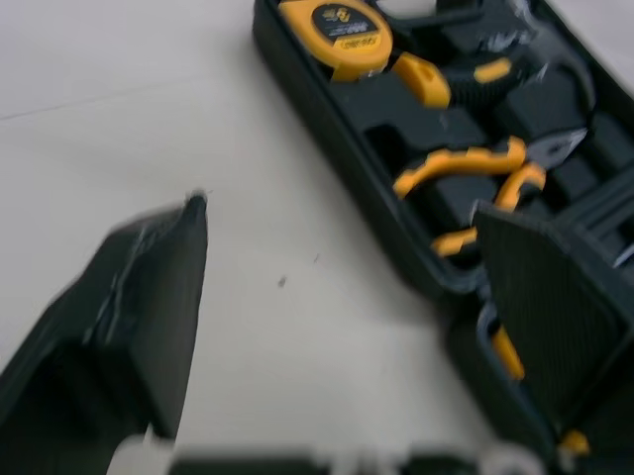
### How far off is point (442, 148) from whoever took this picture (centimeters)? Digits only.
21.4

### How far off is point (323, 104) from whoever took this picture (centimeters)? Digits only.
20.7

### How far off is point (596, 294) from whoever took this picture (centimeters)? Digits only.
5.9

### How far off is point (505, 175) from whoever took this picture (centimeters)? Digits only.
22.5

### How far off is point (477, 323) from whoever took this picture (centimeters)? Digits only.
16.5

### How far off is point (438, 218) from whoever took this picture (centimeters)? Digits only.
19.9

